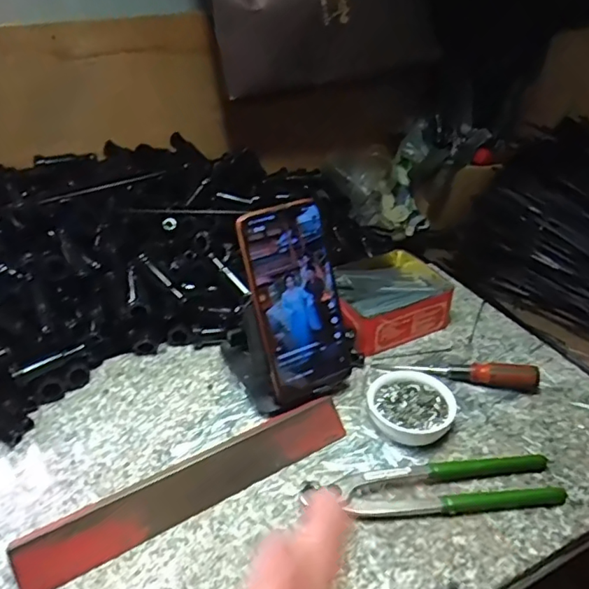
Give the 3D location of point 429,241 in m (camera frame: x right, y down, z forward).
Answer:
(0.197, -0.077, 0.791)

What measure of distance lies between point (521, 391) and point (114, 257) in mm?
425

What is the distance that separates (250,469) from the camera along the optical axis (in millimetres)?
444

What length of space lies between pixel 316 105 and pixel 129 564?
71.0 cm

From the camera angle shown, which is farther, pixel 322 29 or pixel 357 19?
pixel 357 19

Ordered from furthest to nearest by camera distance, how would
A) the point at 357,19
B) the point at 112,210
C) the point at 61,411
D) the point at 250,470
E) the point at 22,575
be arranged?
the point at 357,19, the point at 112,210, the point at 61,411, the point at 250,470, the point at 22,575

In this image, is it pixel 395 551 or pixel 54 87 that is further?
pixel 54 87

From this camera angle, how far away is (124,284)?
1.817ft

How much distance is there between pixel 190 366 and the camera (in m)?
0.551

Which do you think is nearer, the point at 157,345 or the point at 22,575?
the point at 22,575

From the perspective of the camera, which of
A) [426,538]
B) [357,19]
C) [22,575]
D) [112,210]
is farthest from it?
[357,19]

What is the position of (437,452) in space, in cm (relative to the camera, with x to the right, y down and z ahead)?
(12.0, 13.3, 45.8)

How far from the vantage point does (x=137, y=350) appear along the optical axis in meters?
0.556

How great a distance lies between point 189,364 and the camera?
0.554 meters

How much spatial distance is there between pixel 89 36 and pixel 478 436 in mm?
594

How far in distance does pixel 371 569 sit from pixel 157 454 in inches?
7.64

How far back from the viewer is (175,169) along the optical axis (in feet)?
2.309

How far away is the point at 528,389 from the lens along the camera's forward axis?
515mm

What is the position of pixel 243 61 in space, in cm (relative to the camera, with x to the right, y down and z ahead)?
(-6.1, -27.5, 64.4)

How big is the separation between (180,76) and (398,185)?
371 millimetres

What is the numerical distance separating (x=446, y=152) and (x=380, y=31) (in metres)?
0.194

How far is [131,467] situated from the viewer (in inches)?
17.49

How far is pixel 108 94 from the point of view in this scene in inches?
26.21
